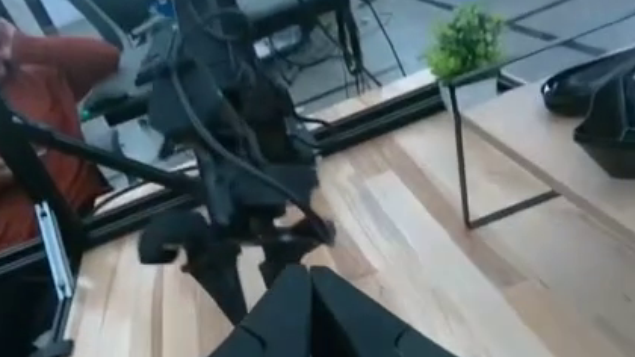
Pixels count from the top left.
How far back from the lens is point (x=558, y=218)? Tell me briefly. Its depth is about 559 millimeters.
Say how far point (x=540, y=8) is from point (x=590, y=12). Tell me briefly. Estimated: 306 millimeters.
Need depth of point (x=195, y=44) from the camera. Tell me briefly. 489 millimeters or so.
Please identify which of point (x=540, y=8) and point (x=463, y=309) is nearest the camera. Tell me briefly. It looks like point (x=463, y=309) is nearer.
